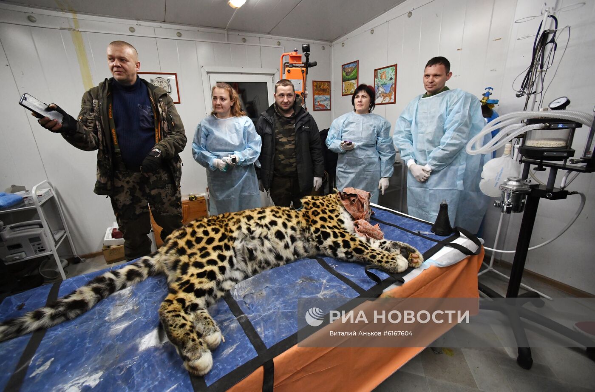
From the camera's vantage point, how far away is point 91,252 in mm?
3383

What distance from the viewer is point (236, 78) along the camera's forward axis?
3.88 meters

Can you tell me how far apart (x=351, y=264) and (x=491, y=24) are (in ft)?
9.55

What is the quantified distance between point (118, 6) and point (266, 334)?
378cm

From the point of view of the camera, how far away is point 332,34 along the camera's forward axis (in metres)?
4.11

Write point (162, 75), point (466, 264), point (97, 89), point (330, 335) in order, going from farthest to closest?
point (162, 75), point (97, 89), point (466, 264), point (330, 335)

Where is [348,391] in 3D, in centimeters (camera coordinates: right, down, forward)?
(25, 96, 117)

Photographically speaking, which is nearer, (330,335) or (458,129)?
(330,335)

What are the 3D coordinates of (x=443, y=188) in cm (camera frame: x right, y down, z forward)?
(145, -7, 236)

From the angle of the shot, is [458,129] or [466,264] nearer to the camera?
[466,264]

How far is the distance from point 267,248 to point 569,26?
3.08 m

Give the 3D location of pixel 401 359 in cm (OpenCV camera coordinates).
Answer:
(60, 94, 137)

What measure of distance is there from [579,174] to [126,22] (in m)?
5.17

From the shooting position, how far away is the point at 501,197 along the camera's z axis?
4.99ft

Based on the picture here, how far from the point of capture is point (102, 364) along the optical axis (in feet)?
3.07

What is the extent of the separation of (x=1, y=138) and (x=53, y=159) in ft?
1.57

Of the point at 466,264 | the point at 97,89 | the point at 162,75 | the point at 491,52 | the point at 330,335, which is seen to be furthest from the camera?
the point at 162,75

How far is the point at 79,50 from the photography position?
2.93m

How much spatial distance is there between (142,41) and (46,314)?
345 centimetres

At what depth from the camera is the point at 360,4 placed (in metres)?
3.12

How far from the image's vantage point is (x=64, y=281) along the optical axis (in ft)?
4.59

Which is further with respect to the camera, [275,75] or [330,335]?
[275,75]

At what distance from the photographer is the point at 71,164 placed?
3113 mm
